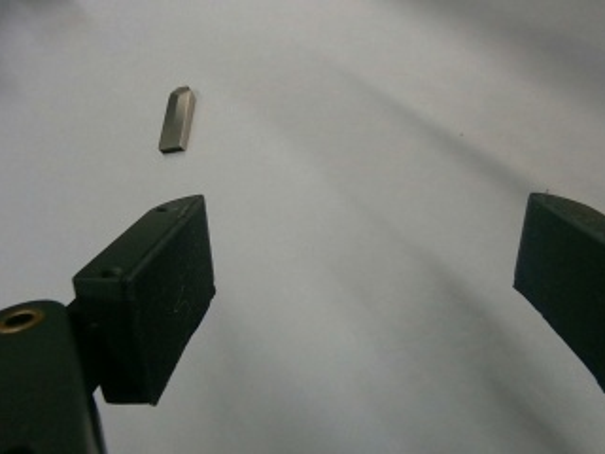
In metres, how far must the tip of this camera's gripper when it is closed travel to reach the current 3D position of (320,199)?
0.058

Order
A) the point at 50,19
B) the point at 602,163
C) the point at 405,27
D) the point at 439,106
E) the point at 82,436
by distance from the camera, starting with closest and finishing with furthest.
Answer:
the point at 82,436 < the point at 602,163 < the point at 439,106 < the point at 405,27 < the point at 50,19

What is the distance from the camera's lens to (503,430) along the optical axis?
0.371ft

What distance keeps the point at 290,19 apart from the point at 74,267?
0.162 metres

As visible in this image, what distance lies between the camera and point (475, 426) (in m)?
0.116

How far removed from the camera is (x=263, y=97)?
0.658 ft

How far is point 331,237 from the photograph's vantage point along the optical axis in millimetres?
157

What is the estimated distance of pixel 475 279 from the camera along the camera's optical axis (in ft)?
0.439

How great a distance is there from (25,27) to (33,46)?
27 millimetres

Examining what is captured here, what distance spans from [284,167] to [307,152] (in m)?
0.012

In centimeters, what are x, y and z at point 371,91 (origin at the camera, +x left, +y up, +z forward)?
(-3.1, 6.1, 18.2)

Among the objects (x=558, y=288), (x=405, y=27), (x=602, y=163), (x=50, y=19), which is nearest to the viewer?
(x=558, y=288)

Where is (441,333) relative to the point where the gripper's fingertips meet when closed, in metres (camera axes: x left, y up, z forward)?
(-0.027, -0.028, 0.019)

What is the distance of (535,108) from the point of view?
15.4 cm

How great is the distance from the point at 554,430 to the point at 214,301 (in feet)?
0.391

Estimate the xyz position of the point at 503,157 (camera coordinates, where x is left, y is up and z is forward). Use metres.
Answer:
(-0.076, 0.026, 0.149)

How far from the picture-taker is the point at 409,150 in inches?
6.42

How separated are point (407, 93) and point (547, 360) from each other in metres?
0.118

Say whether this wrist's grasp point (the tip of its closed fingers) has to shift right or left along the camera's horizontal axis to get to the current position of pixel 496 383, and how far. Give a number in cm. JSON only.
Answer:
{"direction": "right", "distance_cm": 4.0}

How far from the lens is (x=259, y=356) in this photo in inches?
5.70

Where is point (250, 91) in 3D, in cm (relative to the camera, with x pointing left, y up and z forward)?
(2.5, 6.7, 20.5)

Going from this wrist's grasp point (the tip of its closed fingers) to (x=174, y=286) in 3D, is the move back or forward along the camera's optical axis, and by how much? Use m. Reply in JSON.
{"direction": "back", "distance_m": 0.028}

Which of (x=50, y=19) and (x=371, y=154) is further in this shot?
(x=50, y=19)

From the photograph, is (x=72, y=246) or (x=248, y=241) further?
(x=72, y=246)

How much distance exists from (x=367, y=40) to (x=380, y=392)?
15.8 centimetres

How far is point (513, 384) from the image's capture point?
0.117 metres

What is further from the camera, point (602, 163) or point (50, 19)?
point (50, 19)
